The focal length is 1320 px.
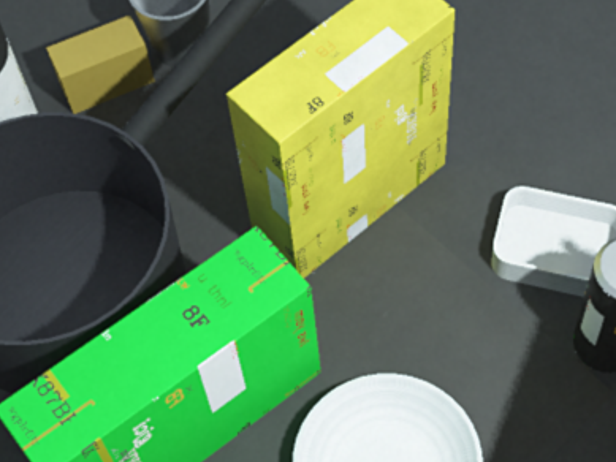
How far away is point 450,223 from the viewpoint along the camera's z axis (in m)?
1.101

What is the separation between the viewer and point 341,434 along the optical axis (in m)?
1.009

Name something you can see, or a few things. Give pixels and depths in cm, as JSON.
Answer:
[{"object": "tray", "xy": [551, 238], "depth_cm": 108.6}, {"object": "box", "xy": [168, 383], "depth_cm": 88.0}]

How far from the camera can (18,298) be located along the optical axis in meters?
1.085

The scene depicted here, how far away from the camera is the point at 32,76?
1200 millimetres

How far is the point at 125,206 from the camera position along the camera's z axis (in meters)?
1.122

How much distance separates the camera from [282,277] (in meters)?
0.914

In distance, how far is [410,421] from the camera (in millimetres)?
1012

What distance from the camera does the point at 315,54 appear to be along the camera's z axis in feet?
3.057
